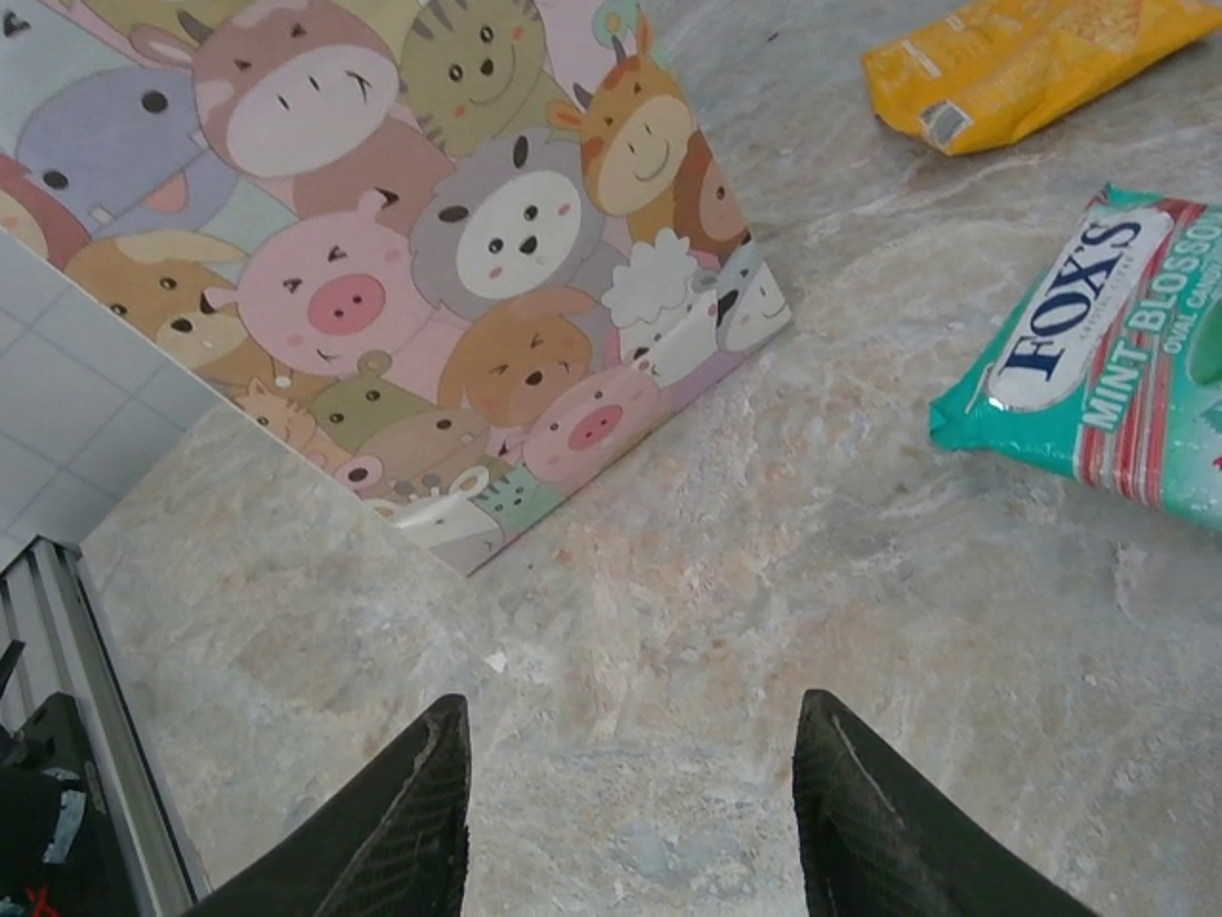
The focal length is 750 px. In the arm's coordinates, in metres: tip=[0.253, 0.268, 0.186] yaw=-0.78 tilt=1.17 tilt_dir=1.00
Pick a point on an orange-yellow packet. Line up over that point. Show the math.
Orange-yellow packet: at (969, 85)
Spot straight below the gripper: (901, 907)
Error right in the picture ≈ 0.117 m
Error up in the picture ≈ 0.352 m
Picture right, in the arm's axes = (cos(yaw), sin(yaw)) = (cos(-0.78), sin(-0.78)) = (0.711, -0.703)
Picture up, in the arm's axes = (-sin(yaw), cos(yaw)) = (0.703, 0.711)
Move = error right · picture right + error up · picture up = 0.117 · (0.711, -0.703) + 0.352 · (0.703, 0.711) = (0.331, 0.168) m
New position = tip + move = (0.253, 0.268) + (0.331, 0.168) = (0.584, 0.436) m
Distance to move = √(0.331² + 0.168²) = 0.371 m
Already lined up (within 0.02 m)? 0.371 ≥ 0.02, so no
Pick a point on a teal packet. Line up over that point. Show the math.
Teal packet: at (1096, 386)
Spot straight below the gripper: (901, 907)
Error right in the picture ≈ 0.102 m
Error up in the picture ≈ 0.143 m
Picture right, in the arm's axes = (cos(yaw), sin(yaw)) = (cos(-0.78), sin(-0.78)) = (0.711, -0.703)
Picture up, in the arm's axes = (-sin(yaw), cos(yaw)) = (0.703, 0.711)
Move = error right · picture right + error up · picture up = 0.102 · (0.711, -0.703) + 0.143 · (0.703, 0.711) = (0.173, 0.030) m
New position = tip + move = (0.253, 0.268) + (0.173, 0.030) = (0.426, 0.298) m
Distance to move = √(0.173² + 0.030²) = 0.176 m
Already lined up (within 0.02 m)? 0.176 ≥ 0.02, so no
